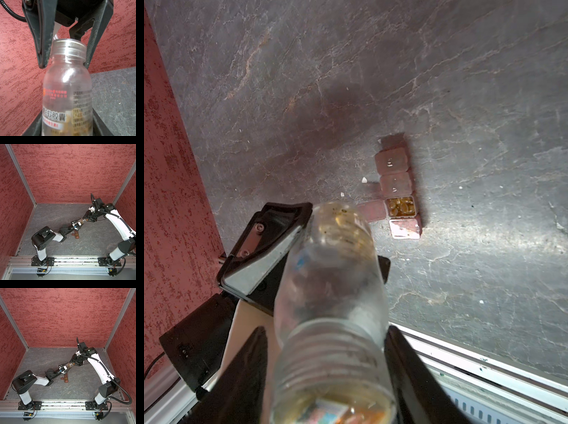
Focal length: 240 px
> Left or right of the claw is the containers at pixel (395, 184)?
right
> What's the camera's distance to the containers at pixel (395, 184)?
306mm
